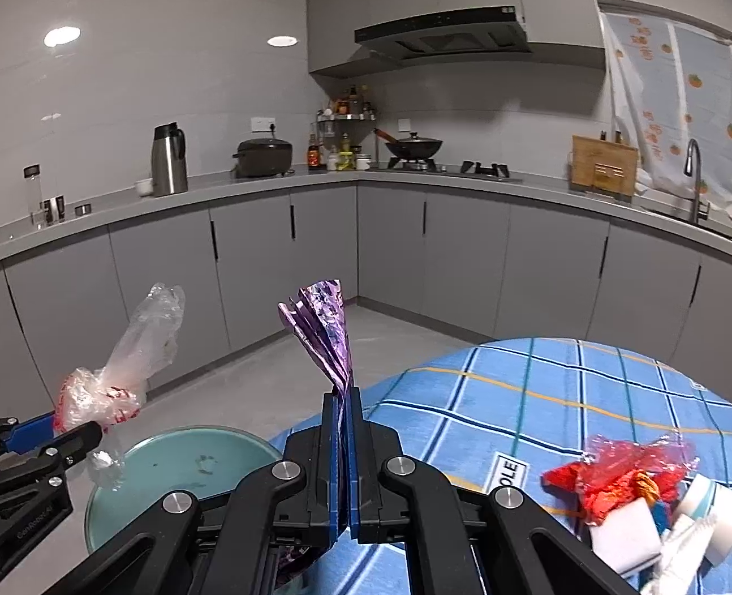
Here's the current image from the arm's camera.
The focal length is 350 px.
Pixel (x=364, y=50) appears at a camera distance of 167.8 cm.
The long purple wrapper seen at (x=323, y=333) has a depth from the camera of 13.0 cm.
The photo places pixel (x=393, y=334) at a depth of 177.0 cm.
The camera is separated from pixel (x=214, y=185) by 122.9 cm.
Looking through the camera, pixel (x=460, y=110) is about 182.3 cm away.
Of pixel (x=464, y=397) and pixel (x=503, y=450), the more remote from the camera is pixel (x=464, y=397).
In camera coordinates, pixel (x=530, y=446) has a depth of 30.2 cm.
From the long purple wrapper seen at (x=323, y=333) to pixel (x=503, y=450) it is 26.3 cm.
